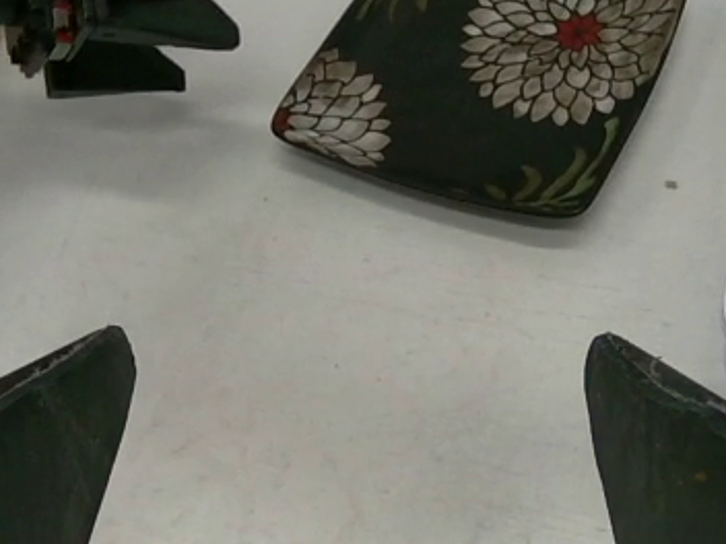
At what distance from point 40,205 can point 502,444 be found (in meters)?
0.327

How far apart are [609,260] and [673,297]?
0.036 metres

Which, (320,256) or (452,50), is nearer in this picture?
(320,256)

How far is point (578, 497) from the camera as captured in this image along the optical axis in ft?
1.120

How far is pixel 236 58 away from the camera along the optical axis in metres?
0.543

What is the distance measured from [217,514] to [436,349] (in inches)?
5.04

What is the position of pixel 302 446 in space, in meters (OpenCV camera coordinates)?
(-0.028, 0.082, 0.384)

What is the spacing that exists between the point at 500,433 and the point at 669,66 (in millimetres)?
238

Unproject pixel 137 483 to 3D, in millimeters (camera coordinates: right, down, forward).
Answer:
(-109, 102, 394)

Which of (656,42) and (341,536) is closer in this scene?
(341,536)

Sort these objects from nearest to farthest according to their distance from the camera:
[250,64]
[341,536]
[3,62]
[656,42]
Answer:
[341,536], [656,42], [250,64], [3,62]

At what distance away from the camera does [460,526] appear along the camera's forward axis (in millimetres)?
347

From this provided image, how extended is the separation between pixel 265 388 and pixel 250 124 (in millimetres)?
182

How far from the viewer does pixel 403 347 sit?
0.399 m

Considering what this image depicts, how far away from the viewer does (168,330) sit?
1.435 ft

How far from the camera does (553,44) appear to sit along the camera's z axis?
47.1 cm

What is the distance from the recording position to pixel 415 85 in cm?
47.9

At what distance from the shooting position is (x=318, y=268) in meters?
0.436

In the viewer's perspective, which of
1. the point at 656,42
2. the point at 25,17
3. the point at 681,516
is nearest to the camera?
the point at 681,516

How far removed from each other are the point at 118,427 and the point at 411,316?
268 mm

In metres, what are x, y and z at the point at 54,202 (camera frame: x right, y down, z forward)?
(-0.192, -0.043, 0.510)

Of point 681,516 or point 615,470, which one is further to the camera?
point 615,470

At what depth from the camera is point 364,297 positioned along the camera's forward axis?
41.9 cm
